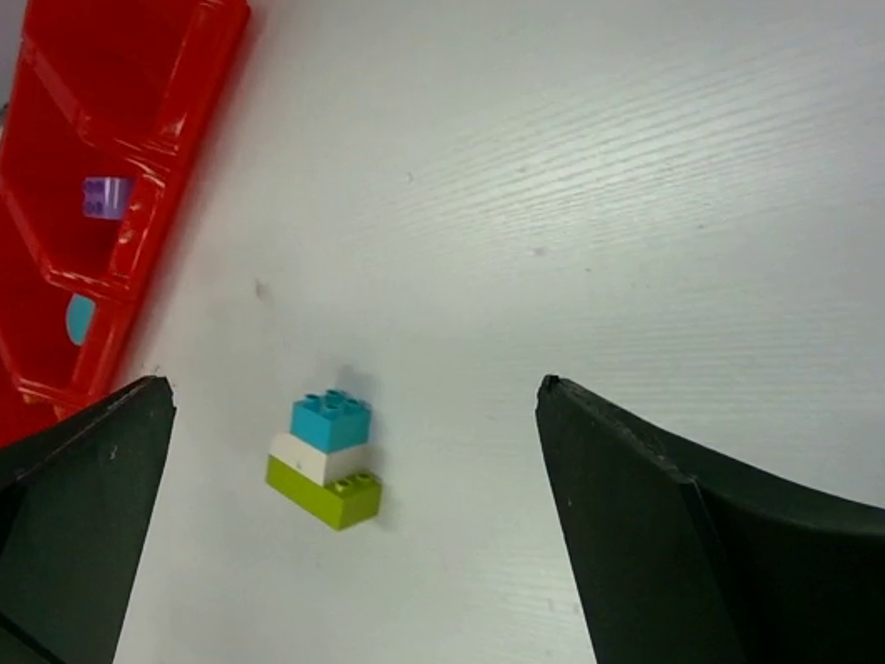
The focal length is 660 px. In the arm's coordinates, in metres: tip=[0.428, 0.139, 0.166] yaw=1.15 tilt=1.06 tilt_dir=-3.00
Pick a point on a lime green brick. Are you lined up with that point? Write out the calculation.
Lime green brick: at (344, 503)
Going straight down, the gripper lands at: (632, 341)
Offset right in the picture ≈ -0.140 m
Offset up in the picture ≈ -0.091 m
Picture right, in the arm's axes = (cos(yaw), sin(yaw)) = (cos(1.15), sin(1.15)) = (0.408, 0.913)
Picture up, in the arm's axes = (-sin(yaw), cos(yaw)) = (-0.913, 0.408)
Move = offset right × picture right + offset up × picture up = -0.140 × (0.408, 0.913) + (-0.091) × (-0.913, 0.408) = (0.026, -0.165) m
Goal = tip + move = (0.428, 0.139) + (0.026, -0.165) = (0.454, -0.026) m
Length of the move = √(0.026² + (-0.165)²) = 0.167 m
Lined up (within 0.02 m)? 0.167 ≥ 0.02, so no
